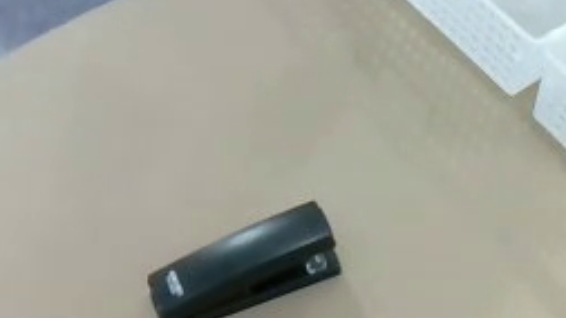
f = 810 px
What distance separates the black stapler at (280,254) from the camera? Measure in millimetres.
479
